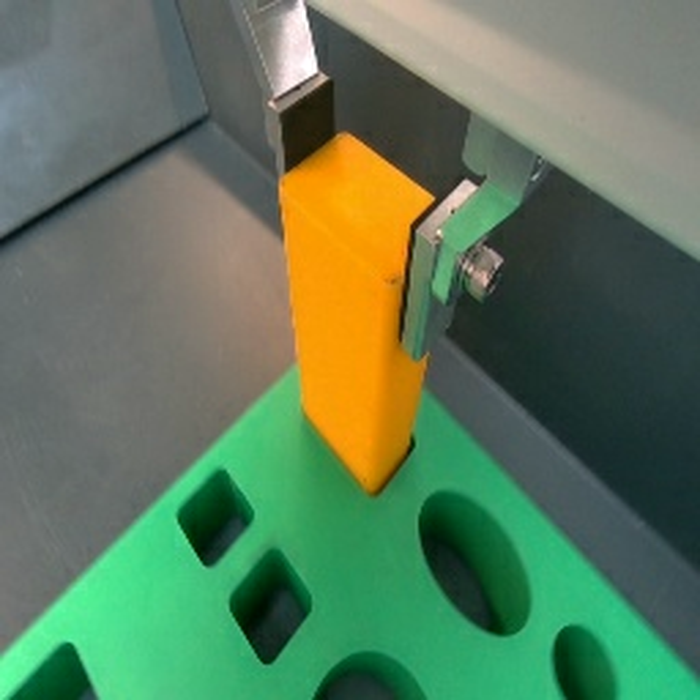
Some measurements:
- how much farther is the surface at (613,438) compared to the board at (356,561)
A rough figure will do. Answer in a sentence.
- How much farther the surface at (613,438) is than the board at (356,561) from the camera: 6 centimetres.
- How much extra distance from the camera does the surface at (315,460) have compared with the surface at (348,630)? A rough figure will do. Answer in a sentence.
- The distance from the camera to the surface at (315,460) exceeds that to the surface at (348,630) by 3 centimetres.
- How much distance separates the camera from the surface at (77,108)? A rough figure will do. Answer in a sentence.
- The z-distance from the camera to the surface at (77,108) is 35 centimetres.
- Please tell me the depth of the surface at (449,504) as seen from the camera. A rough figure will do. Answer in a sentence.
- In this image, the depth of the surface at (449,504) is roughly 21 centimetres.
- How much distance lies between the board at (356,561) and the surface at (77,108), point to point? A rough figure will do. Answer in a sentence.
- The distance separating the board at (356,561) and the surface at (77,108) is roughly 36 centimetres.
- Estimate the distance from the camera to the surface at (108,452). A rough figure will do. Answer in a sentence.
- From where the picture was taken, the surface at (108,452) is about 26 centimetres away.
- What's the depth of the surface at (211,668) in this frame? A rough figure will do. Answer in a sentence.
- In camera coordinates, the surface at (211,668) has a depth of 17 centimetres.
